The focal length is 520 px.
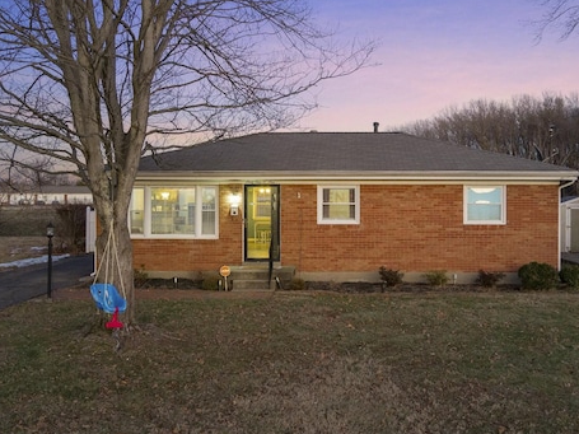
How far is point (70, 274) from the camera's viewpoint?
566 inches

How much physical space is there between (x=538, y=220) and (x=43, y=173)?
10.2 m

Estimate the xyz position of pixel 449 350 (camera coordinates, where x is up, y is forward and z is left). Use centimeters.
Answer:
(-168, 640, -201)

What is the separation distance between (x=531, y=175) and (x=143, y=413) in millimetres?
10023

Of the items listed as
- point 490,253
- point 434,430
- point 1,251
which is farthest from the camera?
point 1,251

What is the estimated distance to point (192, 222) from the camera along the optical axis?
1272cm

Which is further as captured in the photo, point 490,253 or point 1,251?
point 1,251

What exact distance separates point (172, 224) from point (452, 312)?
23.1 ft

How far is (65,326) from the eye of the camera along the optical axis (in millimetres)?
7869

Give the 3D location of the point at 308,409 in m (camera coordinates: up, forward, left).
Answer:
(-1.73, 4.68, -0.17)

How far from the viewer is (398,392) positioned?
198 inches

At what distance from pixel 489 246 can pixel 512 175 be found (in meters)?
1.71

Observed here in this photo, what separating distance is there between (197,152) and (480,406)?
10.6 metres

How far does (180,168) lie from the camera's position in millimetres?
12372

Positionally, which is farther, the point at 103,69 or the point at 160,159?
the point at 160,159

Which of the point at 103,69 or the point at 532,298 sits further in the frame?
the point at 532,298

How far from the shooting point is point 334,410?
15.2ft

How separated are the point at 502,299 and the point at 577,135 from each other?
41.6 m

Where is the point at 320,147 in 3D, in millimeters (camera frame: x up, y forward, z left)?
(1899, 14242, -843)

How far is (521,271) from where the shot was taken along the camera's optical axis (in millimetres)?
11304

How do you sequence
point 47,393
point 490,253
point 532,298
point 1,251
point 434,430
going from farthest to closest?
point 1,251, point 490,253, point 532,298, point 47,393, point 434,430

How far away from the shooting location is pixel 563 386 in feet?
16.7

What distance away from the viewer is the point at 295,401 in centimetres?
486
